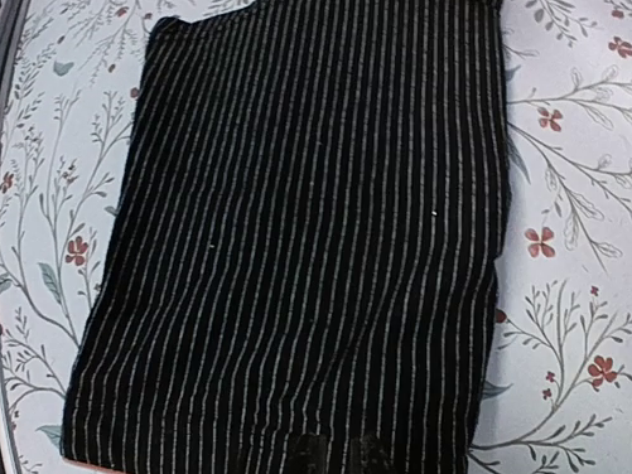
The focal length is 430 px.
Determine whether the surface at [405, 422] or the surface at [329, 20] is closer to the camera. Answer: Closer: the surface at [405, 422]
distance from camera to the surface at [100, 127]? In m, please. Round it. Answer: The surface at [100, 127] sits about 0.22 metres away.
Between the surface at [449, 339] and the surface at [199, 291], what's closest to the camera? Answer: The surface at [449, 339].
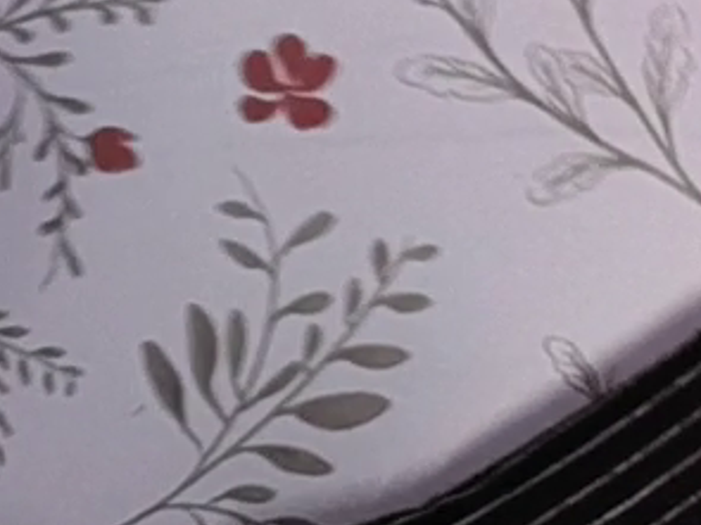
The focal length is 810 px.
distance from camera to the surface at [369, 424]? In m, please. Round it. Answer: The surface at [369, 424] sits about 0.12 metres away.
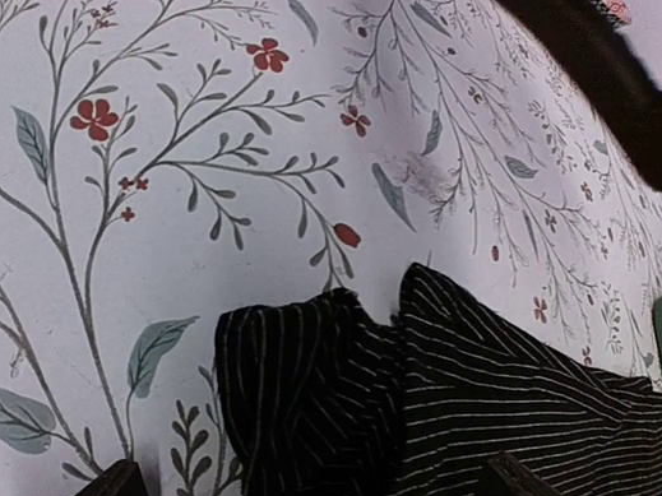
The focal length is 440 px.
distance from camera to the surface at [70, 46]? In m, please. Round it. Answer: The surface at [70, 46] sits about 0.12 metres away.
